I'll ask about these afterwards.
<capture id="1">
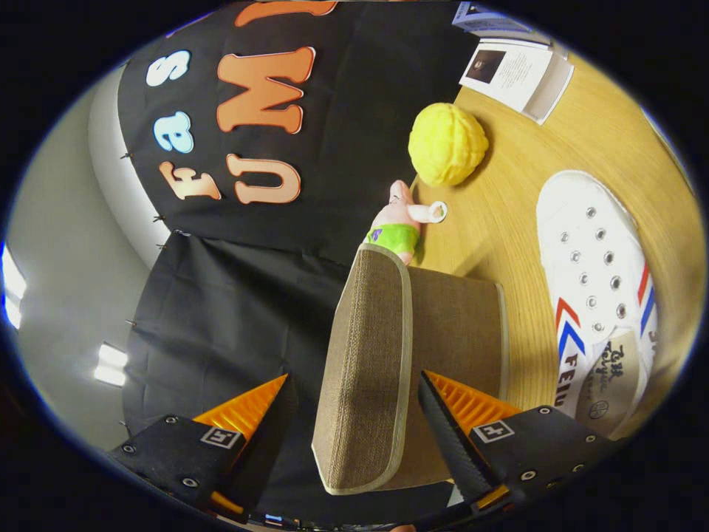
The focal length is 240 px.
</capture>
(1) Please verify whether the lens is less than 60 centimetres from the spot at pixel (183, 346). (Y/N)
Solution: N
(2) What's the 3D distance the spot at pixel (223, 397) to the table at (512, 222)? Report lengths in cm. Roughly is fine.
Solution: 116 centimetres
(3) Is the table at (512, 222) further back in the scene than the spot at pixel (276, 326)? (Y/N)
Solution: N
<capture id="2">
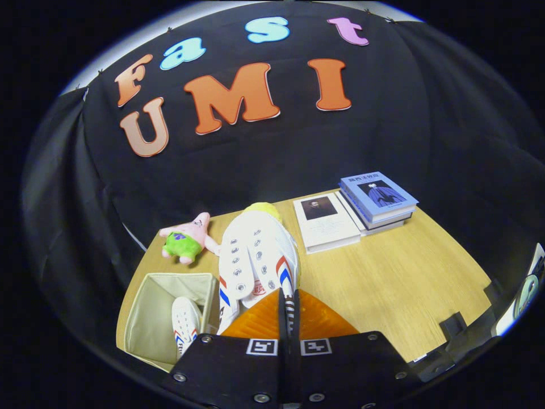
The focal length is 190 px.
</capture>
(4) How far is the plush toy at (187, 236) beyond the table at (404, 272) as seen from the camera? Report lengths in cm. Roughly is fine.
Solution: 21 centimetres
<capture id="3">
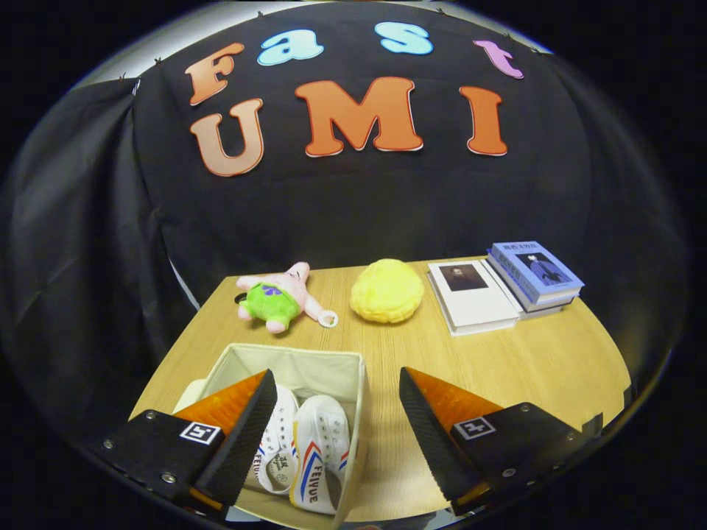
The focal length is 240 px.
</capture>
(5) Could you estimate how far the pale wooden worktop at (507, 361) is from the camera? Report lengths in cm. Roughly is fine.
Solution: 36 centimetres
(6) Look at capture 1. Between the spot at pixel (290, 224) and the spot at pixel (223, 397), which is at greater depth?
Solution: The spot at pixel (290, 224)
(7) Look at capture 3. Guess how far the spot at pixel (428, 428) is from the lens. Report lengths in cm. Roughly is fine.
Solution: 8 centimetres
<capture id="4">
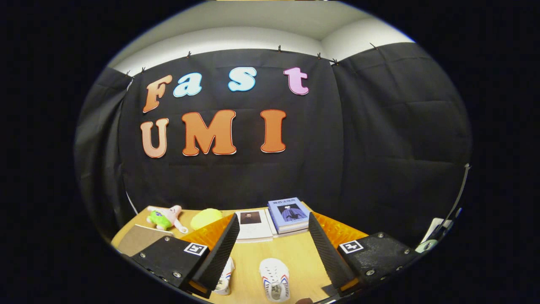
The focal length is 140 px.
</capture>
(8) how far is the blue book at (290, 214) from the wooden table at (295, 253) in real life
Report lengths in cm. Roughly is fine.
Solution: 20 centimetres
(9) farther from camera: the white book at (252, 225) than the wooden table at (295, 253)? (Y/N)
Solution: Y
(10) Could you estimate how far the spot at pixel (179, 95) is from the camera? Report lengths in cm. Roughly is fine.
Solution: 73 centimetres
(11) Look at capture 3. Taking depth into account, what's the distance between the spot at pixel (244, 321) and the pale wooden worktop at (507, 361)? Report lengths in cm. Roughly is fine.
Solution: 63 centimetres
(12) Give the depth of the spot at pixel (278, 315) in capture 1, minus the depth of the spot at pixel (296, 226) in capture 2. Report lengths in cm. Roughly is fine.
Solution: 43 centimetres
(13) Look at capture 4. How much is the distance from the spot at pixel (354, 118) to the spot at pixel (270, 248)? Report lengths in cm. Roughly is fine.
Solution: 103 centimetres
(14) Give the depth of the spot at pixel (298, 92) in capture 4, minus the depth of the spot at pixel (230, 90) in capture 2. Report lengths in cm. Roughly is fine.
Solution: 27 centimetres
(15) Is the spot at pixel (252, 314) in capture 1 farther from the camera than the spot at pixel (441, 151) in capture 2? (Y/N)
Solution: Y
